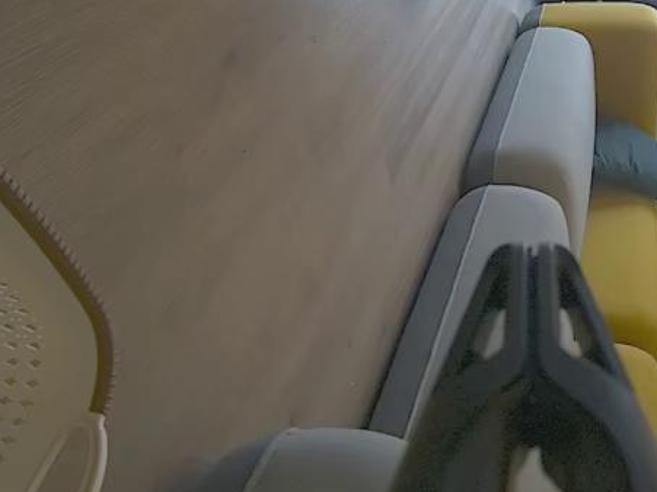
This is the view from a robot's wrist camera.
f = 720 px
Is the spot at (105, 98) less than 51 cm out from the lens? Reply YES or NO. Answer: NO
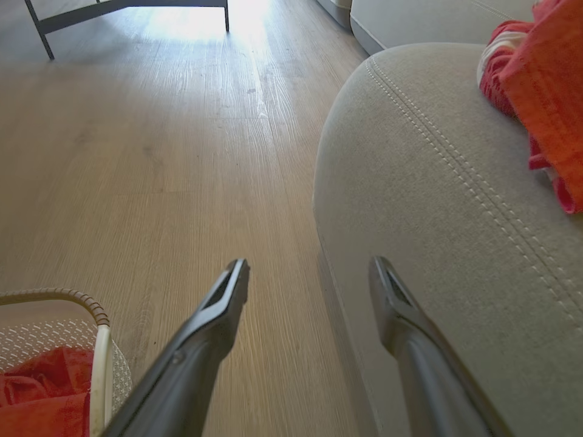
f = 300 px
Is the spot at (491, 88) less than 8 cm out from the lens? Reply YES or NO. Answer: NO
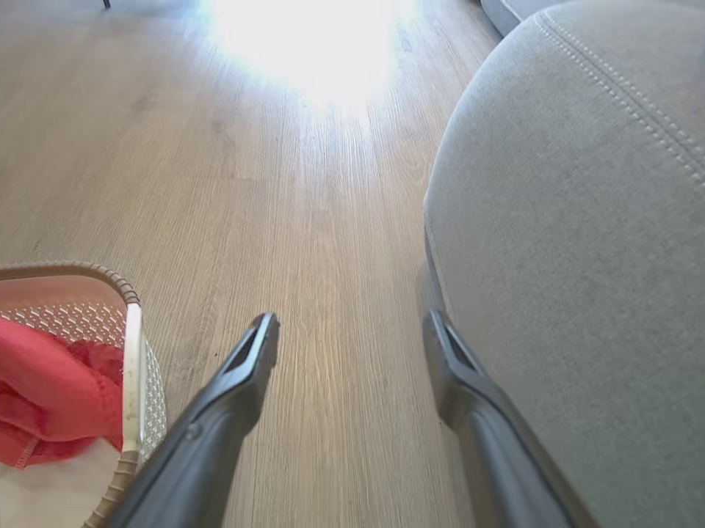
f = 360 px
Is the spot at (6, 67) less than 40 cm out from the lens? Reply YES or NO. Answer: NO
